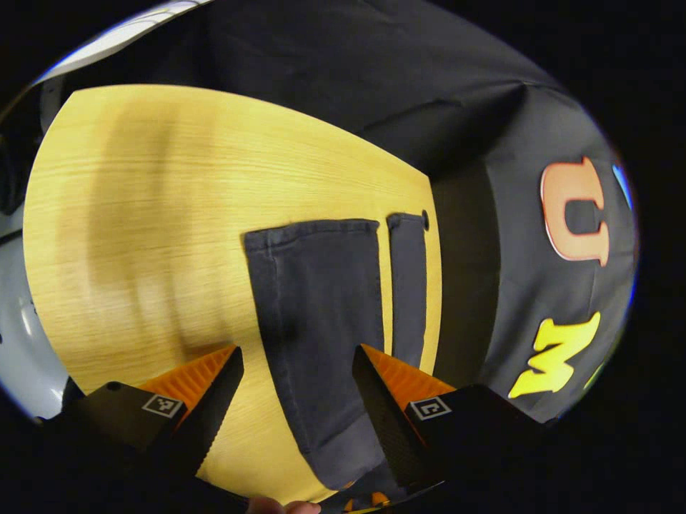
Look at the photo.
What's the depth to the jeans at pixel [321, 314] in mm? Digits only.
Answer: 221
What's the depth to the stitched cuff at pixel [309, 230] in mm? Digits only.
Answer: 212
What's the depth to the table at pixel [149, 214] in mm? Digits only.
Answer: 101
What's the depth to the spot at [387, 307] in mm? Digits only.
Answer: 352
What's the depth to the spot at [304, 325] in mm? Digits only.
Answer: 202
